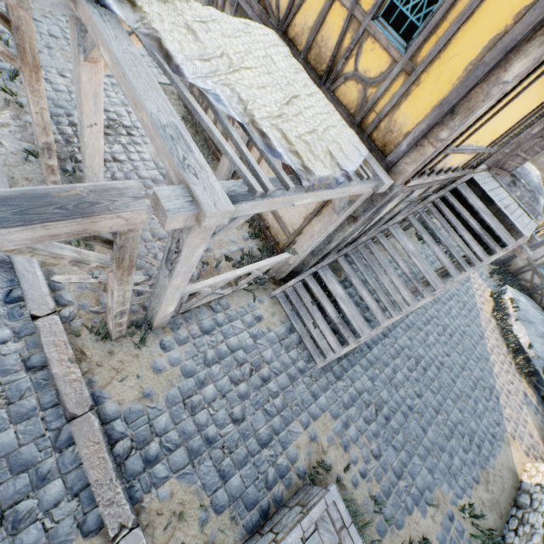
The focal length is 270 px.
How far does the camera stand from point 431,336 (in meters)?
7.61

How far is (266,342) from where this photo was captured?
5.14m

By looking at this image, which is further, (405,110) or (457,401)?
(457,401)

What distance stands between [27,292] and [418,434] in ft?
24.5

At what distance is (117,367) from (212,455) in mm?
1832

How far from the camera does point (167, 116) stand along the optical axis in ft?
7.63

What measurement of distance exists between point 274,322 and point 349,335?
154cm

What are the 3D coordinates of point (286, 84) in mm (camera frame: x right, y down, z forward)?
(198, -2491, 3615)

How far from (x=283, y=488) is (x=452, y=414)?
479 cm

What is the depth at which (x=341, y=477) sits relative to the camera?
15.0ft

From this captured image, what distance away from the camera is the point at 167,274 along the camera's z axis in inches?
117

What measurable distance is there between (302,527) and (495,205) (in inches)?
267

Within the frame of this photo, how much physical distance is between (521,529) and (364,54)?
9.05 m

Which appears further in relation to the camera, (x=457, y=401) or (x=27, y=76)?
(x=457, y=401)

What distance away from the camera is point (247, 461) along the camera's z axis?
4.04m

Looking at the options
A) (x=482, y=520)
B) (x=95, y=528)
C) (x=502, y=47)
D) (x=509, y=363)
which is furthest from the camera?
(x=509, y=363)

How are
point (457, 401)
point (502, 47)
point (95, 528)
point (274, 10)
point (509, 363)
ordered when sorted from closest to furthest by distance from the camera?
point (502, 47), point (95, 528), point (274, 10), point (457, 401), point (509, 363)

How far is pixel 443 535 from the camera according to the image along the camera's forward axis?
4898 mm

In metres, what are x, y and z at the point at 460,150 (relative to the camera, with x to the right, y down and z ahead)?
(2.84, -1.84, 4.11)

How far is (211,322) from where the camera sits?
15.9 ft

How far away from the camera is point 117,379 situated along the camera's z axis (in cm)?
380

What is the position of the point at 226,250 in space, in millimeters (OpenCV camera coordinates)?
(-964, -459, 5766)

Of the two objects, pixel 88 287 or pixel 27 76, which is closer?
pixel 27 76
